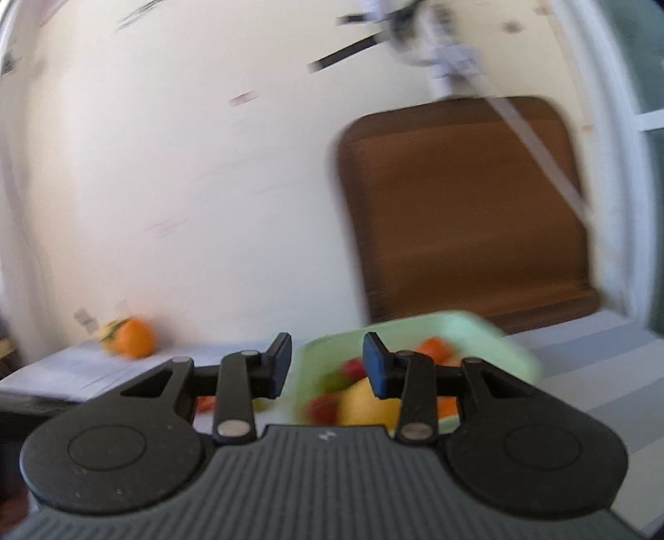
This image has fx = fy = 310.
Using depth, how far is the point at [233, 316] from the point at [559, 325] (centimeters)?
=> 50.0 centimeters
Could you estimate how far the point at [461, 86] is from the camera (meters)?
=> 0.327 meters
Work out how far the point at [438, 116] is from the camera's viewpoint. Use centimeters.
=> 34.9 centimeters
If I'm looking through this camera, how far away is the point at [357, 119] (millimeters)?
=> 376 millimeters
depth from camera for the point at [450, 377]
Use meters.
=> 0.084 meters
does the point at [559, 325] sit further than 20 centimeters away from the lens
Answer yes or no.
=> yes
